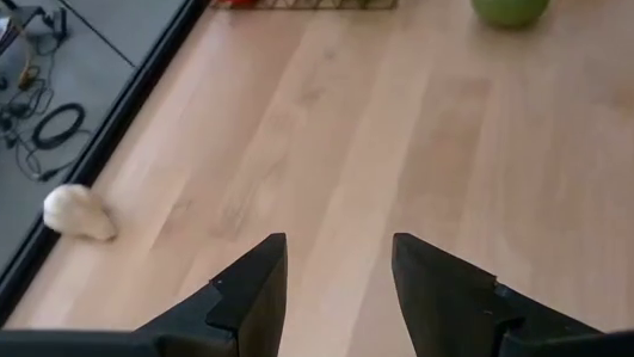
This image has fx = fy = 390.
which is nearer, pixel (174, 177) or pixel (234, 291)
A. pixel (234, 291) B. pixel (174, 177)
A
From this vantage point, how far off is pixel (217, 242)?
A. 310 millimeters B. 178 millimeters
A
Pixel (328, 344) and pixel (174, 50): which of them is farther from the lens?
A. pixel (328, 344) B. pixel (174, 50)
B
